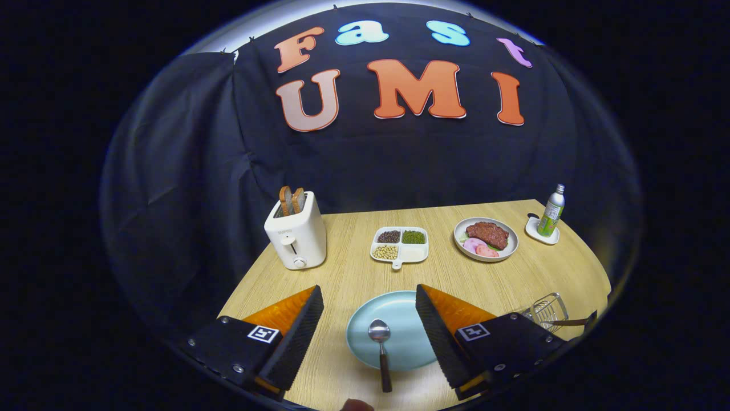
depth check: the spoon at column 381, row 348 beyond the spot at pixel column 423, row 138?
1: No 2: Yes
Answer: 1
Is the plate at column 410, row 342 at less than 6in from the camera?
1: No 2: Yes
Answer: 1
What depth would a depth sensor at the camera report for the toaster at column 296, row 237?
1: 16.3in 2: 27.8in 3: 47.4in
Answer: 1
